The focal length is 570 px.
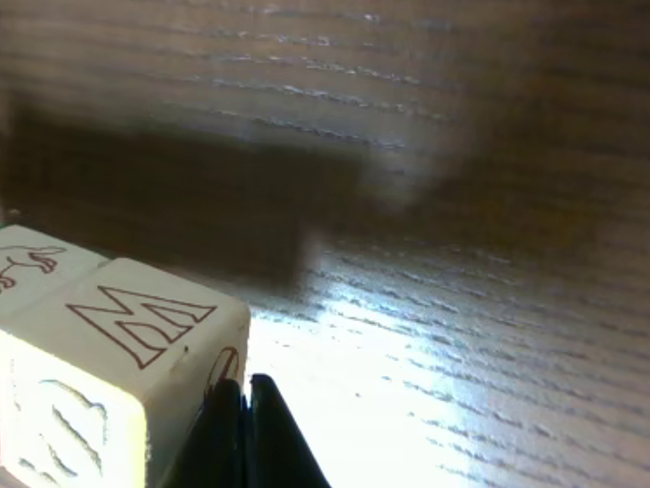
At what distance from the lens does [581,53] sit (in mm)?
104

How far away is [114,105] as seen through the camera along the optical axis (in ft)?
0.420

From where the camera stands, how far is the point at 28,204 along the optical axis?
14.1 cm

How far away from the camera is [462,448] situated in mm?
127

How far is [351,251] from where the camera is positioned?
123 mm

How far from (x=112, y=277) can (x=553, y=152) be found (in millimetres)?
83

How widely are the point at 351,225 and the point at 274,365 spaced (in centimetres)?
3.9

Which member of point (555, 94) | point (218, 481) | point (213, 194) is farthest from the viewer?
point (213, 194)

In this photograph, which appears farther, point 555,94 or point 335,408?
point 335,408

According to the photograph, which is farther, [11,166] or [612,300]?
[11,166]

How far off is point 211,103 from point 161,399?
6.9cm

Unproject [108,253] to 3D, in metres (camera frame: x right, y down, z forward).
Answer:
(-0.055, 0.003, 0.138)

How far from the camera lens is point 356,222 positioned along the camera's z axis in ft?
0.397

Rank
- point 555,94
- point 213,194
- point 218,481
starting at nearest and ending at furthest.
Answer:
point 218,481 → point 555,94 → point 213,194

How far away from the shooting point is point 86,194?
0.136 m

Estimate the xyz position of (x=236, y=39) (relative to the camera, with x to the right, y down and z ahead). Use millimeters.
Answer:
(-19, -44, 117)

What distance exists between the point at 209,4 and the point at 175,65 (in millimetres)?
15

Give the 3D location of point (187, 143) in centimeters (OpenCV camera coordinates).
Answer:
(-3.2, -2.3, 12.6)

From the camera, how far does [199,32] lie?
11.9 centimetres

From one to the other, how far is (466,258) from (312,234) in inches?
1.23

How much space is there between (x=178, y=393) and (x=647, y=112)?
91mm

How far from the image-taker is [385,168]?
0.117m
